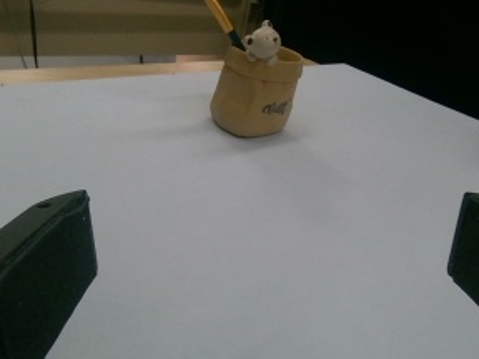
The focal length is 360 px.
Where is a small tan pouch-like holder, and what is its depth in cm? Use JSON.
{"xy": [255, 90], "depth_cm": 33.4}
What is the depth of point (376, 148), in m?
0.405
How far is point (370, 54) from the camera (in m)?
1.118
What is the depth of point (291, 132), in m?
0.398
